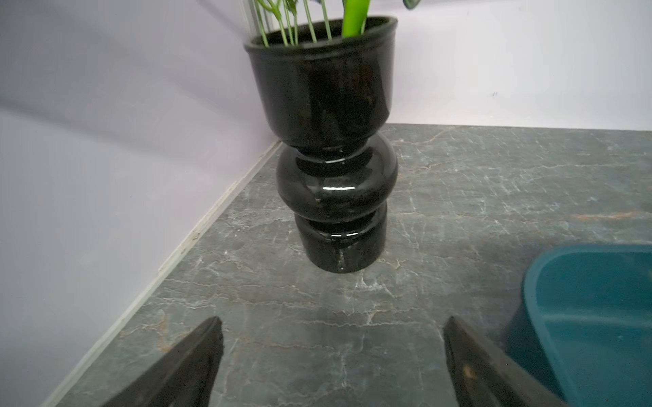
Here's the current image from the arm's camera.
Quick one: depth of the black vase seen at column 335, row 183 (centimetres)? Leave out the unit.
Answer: 17.0
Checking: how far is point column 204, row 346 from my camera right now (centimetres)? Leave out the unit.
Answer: 9.0
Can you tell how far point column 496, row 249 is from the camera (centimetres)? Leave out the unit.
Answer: 22.2
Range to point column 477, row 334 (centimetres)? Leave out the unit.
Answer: 7.7
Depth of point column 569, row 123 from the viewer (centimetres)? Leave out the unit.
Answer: 36.3
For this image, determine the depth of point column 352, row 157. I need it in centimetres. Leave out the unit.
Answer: 16.8
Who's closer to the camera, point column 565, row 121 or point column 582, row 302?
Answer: point column 582, row 302
